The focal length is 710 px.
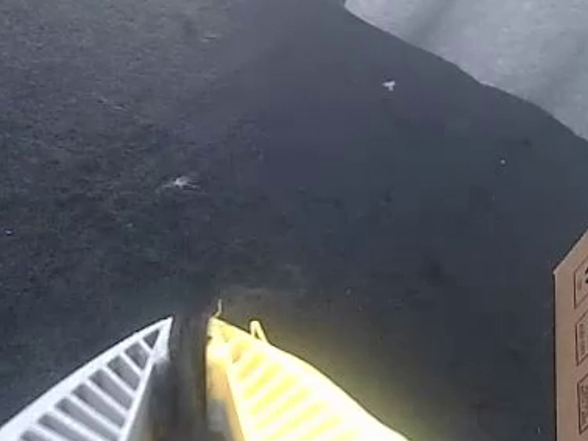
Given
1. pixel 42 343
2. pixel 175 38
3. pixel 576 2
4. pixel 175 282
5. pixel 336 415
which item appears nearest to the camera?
pixel 336 415

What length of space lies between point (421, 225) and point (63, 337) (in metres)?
0.162

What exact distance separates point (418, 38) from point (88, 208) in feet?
1.535

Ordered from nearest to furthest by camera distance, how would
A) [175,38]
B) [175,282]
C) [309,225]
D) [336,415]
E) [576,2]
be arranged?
1. [336,415]
2. [175,282]
3. [309,225]
4. [175,38]
5. [576,2]

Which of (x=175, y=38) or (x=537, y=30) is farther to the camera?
(x=537, y=30)

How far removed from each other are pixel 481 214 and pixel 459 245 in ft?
0.091

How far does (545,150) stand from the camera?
0.383 metres

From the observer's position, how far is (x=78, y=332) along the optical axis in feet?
0.722

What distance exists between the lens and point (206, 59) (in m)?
0.339

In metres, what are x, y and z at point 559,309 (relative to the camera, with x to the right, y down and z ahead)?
(0.109, 0.036, 0.300)

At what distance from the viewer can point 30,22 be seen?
1.029ft

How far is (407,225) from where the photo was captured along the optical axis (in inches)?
12.12

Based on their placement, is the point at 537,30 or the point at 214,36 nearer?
the point at 214,36

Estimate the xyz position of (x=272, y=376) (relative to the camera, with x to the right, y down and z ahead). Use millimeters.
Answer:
(-4, 26, 118)

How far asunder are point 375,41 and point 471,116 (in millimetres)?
70

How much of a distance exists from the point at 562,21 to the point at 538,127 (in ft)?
0.852

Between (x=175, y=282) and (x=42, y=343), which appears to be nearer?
(x=42, y=343)

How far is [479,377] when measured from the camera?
0.265 m

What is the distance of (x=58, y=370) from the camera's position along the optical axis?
0.210 meters

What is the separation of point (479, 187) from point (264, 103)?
11.0cm

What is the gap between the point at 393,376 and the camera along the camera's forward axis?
0.251 m

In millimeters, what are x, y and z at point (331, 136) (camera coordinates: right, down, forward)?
(17, -39, 331)

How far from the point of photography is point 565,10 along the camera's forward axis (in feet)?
1.987
